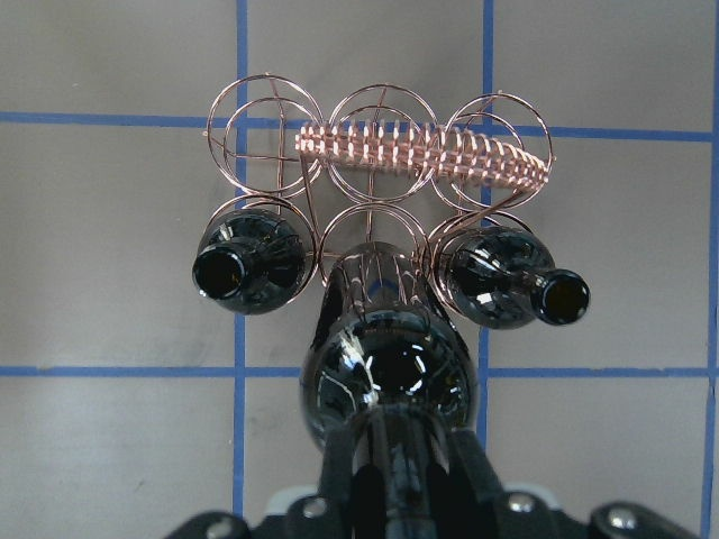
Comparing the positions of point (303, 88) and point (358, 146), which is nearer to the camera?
point (358, 146)

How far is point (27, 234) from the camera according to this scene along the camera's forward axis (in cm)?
48.3

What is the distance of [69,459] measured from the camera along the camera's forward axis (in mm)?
493

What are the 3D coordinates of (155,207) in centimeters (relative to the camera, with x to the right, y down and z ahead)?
(-19.8, -5.6, 48.8)

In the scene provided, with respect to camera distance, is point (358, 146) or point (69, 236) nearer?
point (358, 146)

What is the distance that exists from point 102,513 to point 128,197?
1.001 ft

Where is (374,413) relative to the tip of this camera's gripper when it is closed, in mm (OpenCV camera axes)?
(-8, -14, 2)

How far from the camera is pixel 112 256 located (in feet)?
1.601

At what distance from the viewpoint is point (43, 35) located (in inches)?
18.78

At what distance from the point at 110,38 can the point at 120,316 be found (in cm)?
25.9

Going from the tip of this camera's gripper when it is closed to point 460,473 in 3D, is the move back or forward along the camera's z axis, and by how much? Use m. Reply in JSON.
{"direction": "back", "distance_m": 0.025}

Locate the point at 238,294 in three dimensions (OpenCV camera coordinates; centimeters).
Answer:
(-6.1, 1.4, 24.8)

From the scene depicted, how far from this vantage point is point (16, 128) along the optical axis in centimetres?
47.9

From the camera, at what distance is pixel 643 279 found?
0.516 metres

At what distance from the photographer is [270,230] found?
0.326 m

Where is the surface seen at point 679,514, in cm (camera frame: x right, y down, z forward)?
(32.1, 25.5, 52.8)

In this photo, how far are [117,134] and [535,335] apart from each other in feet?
1.455

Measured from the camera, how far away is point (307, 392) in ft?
0.668

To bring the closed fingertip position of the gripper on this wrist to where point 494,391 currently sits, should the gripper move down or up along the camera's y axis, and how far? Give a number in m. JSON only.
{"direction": "down", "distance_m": 0.063}

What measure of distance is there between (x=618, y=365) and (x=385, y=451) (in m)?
0.455

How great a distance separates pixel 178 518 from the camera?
50.1 centimetres

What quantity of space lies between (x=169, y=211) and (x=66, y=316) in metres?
0.138

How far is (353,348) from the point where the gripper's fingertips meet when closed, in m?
0.048

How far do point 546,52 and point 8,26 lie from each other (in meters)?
0.506
